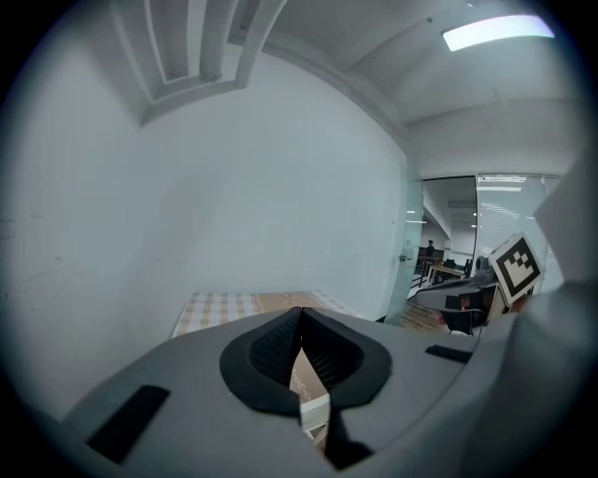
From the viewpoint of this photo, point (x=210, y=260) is 667 millimetres away.
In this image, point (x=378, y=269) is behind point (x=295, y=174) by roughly 588 millimetres.
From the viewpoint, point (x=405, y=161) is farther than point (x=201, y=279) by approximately 1009 millimetres.
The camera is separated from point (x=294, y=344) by 91 millimetres.
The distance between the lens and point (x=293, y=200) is 875 millimetres.
